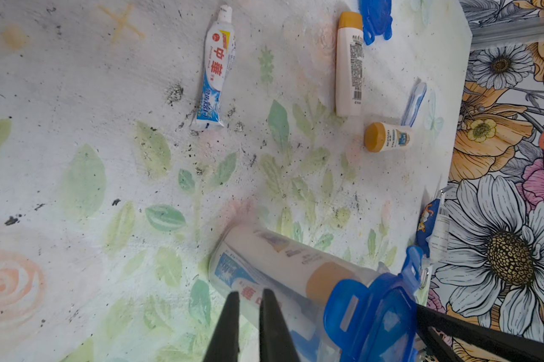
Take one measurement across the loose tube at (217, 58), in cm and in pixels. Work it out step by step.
True size ≈ 9.9 cm
Edge pixels: (207, 128), (225, 4)
Size in pixels = √((225 − 207)² + (128 − 4)²) = 125 px
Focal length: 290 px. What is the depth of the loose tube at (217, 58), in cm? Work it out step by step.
Depth = focal length × true size ÷ size in pixels = 290 × 9.9 ÷ 125 = 23.0 cm
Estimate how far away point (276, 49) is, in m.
0.300
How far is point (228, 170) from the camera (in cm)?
27.0
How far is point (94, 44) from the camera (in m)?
0.191
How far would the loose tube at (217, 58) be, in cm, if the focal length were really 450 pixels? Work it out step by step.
Depth = focal length × true size ÷ size in pixels = 450 × 9.9 ÷ 125 = 35.6 cm
